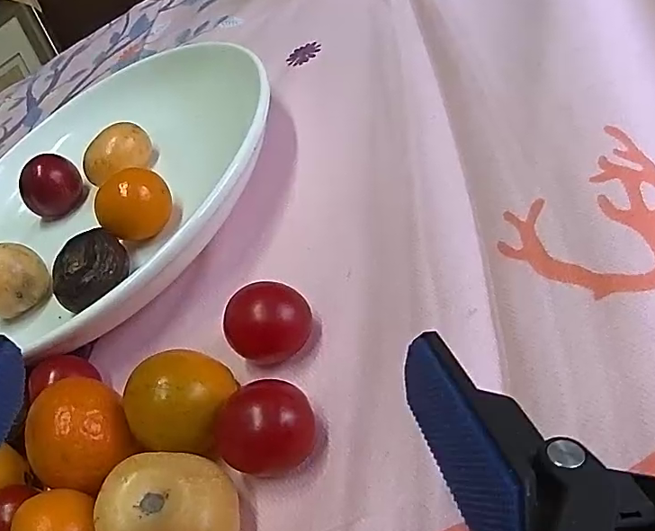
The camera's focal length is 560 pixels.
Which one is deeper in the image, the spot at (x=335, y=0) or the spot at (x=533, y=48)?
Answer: The more distant is the spot at (x=335, y=0).
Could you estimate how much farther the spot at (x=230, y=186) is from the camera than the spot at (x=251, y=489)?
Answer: That's about 5.6 centimetres.
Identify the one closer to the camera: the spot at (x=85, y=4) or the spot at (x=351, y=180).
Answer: The spot at (x=351, y=180), by the look of it.
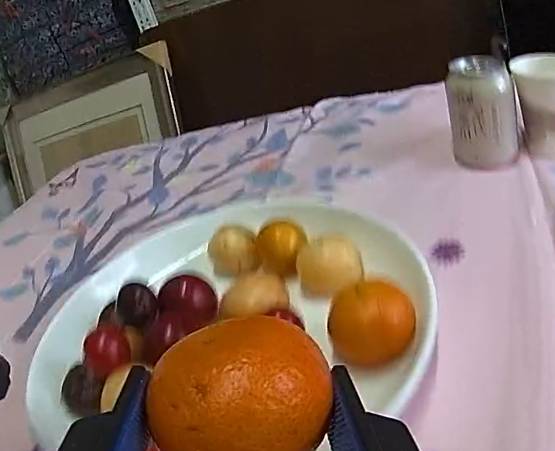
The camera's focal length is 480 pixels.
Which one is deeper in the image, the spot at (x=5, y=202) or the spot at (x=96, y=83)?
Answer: The more distant is the spot at (x=5, y=202).
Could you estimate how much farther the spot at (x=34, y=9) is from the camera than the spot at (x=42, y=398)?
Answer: That's about 104.5 centimetres.
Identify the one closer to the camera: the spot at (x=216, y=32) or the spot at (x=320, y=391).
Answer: The spot at (x=320, y=391), by the look of it.
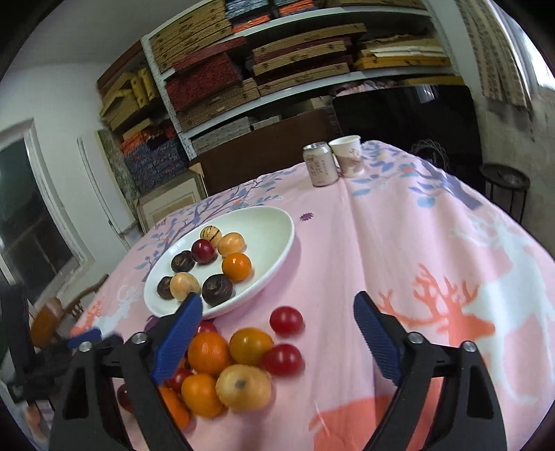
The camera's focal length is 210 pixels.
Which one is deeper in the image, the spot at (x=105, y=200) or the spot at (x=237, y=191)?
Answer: The more distant is the spot at (x=105, y=200).
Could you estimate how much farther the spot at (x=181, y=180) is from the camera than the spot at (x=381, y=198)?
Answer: That's about 93.3 centimetres.
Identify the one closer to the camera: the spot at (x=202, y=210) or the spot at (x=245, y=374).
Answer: The spot at (x=245, y=374), by the look of it.
